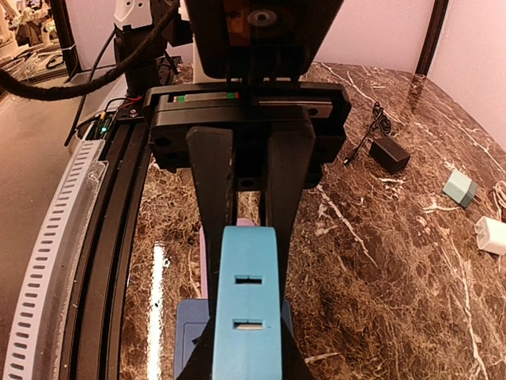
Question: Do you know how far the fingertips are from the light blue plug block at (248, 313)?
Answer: 37mm

